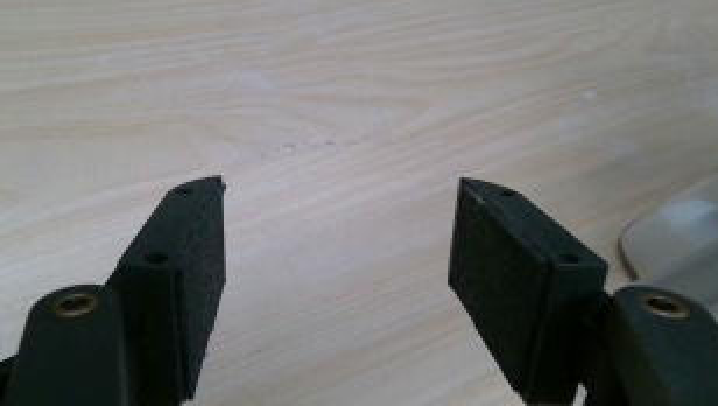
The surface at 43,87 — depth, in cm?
About 20.9 cm.
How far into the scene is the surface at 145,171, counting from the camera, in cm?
It's 20.3 cm away.
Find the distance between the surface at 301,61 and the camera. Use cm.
It's roughly 26.7 cm from the lens.
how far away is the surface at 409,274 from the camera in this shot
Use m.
Roughly 0.218 m.
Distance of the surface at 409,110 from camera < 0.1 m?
No.
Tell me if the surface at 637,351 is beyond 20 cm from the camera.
No.
